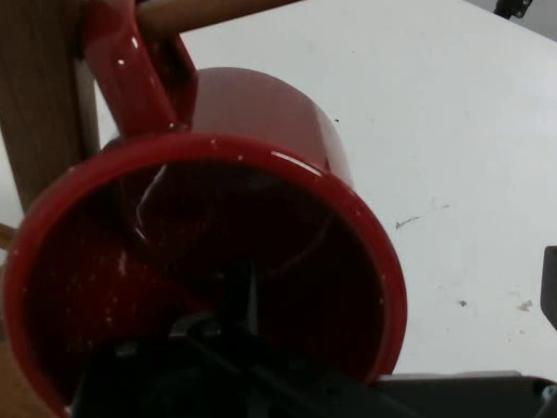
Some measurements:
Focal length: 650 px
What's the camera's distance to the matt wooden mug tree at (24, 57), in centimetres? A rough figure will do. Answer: It's roughly 16 centimeters from the lens.
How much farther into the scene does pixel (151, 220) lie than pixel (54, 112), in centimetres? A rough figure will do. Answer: It's 3 centimeters farther away.
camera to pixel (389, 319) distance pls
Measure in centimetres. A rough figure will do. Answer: It's 17 centimeters away.
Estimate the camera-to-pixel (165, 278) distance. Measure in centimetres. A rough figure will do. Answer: 22 centimeters.
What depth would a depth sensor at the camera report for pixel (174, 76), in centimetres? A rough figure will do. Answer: Approximately 19 centimeters.
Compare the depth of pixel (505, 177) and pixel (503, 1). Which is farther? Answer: Pixel (503, 1) is further.
